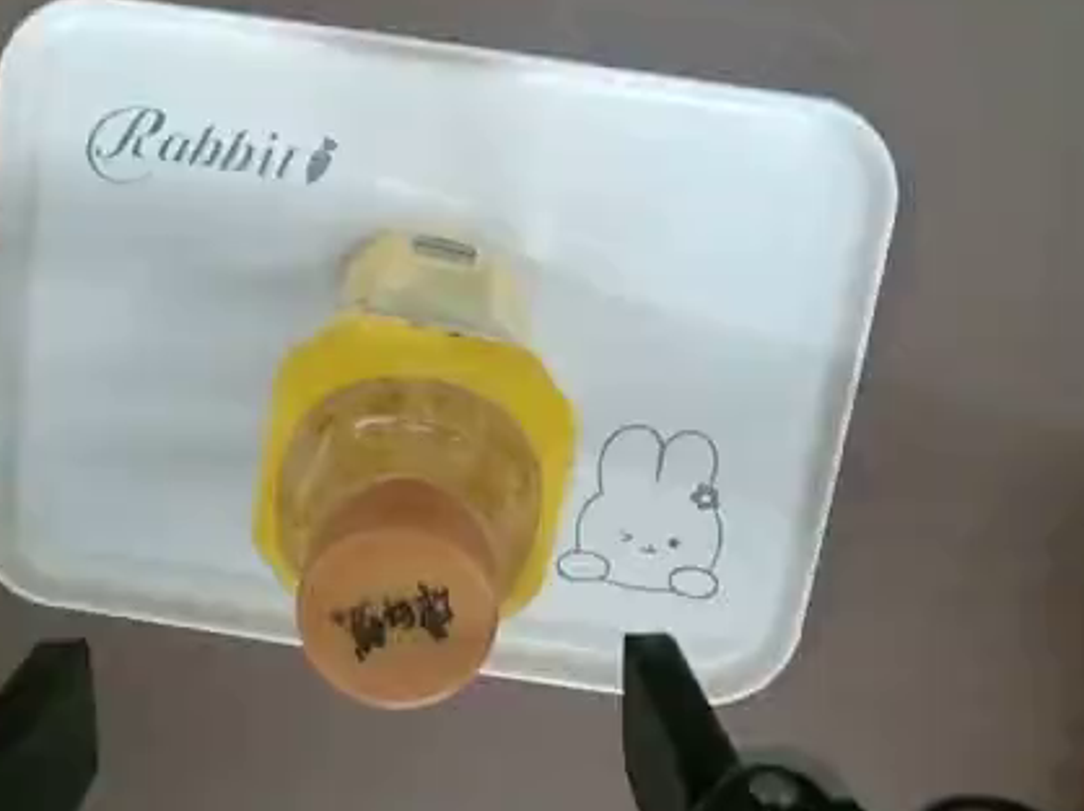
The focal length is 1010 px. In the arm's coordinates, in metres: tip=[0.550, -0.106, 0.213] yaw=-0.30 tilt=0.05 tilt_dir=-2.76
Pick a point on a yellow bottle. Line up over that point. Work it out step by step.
Yellow bottle: pixel (421, 431)
Spot straight below the gripper: (365, 651)
Offset right in the picture ≈ 0.009 m
Offset up in the picture ≈ 0.030 m
Picture right, in the arm's axes = (cos(yaw), sin(yaw)) = (cos(-0.30), sin(-0.30)) = (0.955, -0.296)
Picture up, in the arm's axes = (-sin(yaw), cos(yaw)) = (0.296, 0.955)
Move = offset right × picture right + offset up × picture up = 0.009 × (0.955, -0.296) + 0.030 × (0.296, 0.955) = (0.017, 0.026) m
Target = tip + move = (0.550, -0.106) + (0.017, 0.026) = (0.567, -0.080) m
Length of the move = √(0.017² + 0.026²) = 0.031 m
Already lined up (within 0.02 m)? 0.031 ≥ 0.02, so no
